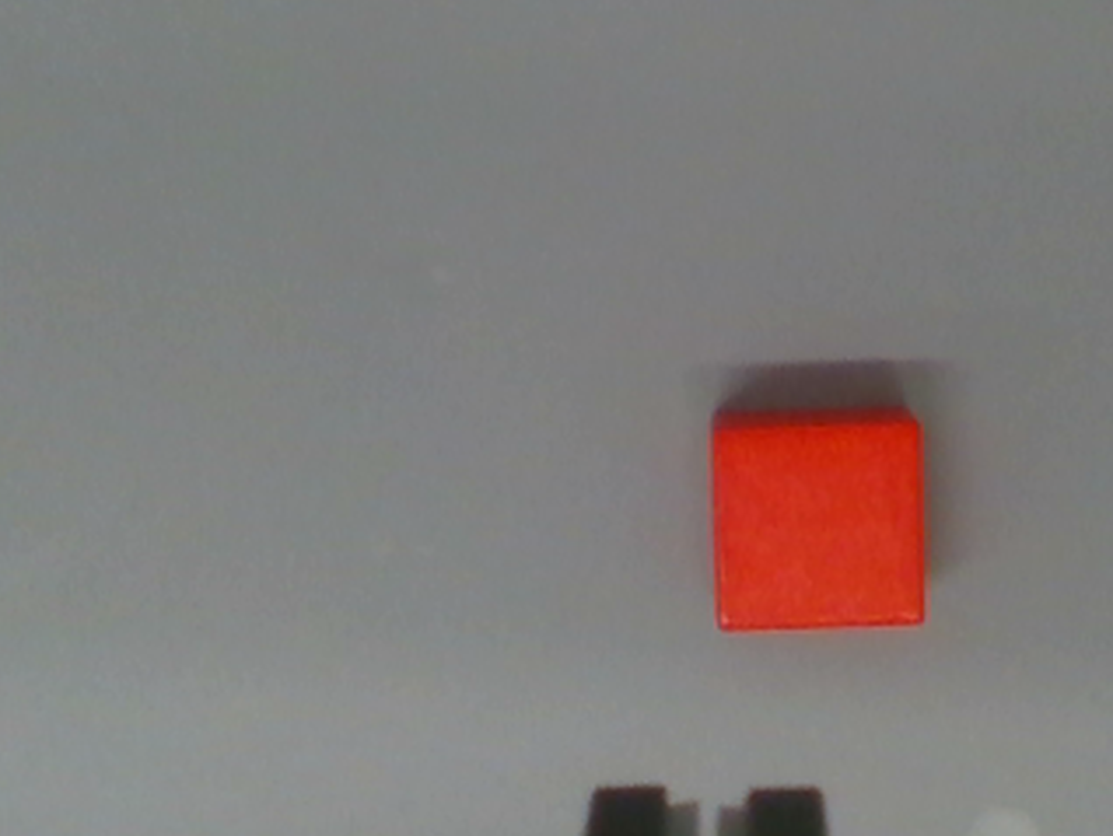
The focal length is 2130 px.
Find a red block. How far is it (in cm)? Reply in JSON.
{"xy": [820, 487], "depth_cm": 45.1}
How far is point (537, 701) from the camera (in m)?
0.473
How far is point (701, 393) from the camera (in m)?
0.471
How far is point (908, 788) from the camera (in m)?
0.476
